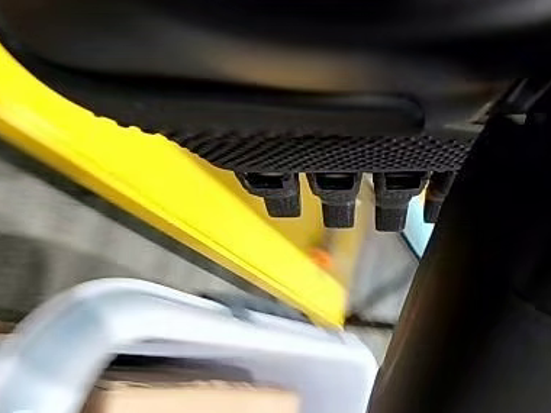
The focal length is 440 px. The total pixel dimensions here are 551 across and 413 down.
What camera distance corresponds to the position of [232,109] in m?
0.07

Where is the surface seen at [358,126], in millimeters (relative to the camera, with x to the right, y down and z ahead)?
(12, -12, 64)

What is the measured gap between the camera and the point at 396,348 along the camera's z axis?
0.237 ft

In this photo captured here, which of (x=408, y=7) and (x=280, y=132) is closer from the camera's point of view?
(x=408, y=7)

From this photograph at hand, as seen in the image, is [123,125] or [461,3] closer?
[461,3]

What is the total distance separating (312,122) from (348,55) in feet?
0.05

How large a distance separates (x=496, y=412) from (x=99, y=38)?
0.233 ft

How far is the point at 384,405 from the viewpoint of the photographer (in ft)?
0.24

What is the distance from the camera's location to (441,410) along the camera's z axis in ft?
0.20

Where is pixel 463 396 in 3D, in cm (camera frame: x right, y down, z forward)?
(2.7, 2.7, 5.7)

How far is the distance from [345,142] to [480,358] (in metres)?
0.04

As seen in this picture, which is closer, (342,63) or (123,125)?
(342,63)

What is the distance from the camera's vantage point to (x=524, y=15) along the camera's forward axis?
4.2cm

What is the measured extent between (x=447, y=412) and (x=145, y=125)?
0.06 metres

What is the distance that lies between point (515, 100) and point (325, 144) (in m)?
0.04

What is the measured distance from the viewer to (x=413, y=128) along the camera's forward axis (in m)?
0.06

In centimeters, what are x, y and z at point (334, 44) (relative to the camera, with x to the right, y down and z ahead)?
(0.7, -1.8, 5.1)

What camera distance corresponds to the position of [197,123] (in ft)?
0.24

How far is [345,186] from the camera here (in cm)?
13.8

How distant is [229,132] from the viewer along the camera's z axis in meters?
0.08

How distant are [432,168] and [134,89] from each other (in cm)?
5.4
